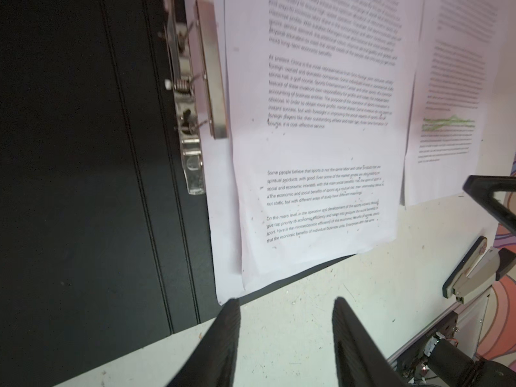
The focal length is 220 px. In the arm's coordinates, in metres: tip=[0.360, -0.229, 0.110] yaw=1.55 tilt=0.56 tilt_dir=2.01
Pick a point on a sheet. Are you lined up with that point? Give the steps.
Sheet: at (322, 59)
Where the gripper would land: (222, 233)
Error right in the image ≈ 0.092 m
Error up in the image ≈ 0.131 m
Image right, in the arm's axes = (cos(yaw), sin(yaw)) = (cos(1.55), sin(1.55)) = (0.021, 1.000)
Image up, in the arm's axes = (-sin(yaw), cos(yaw)) = (-1.000, 0.021)
Move = error right × image right + error up × image up = 0.092 × (0.021, 1.000) + 0.131 × (-1.000, 0.021) = (-0.129, 0.095) m
Target = tip + move = (0.360, -0.229) + (-0.129, 0.095) = (0.231, -0.134) m
Distance to move = √((-0.129)² + 0.095²) = 0.160 m
Lined up (within 0.02 m)? 0.160 ≥ 0.02, so no
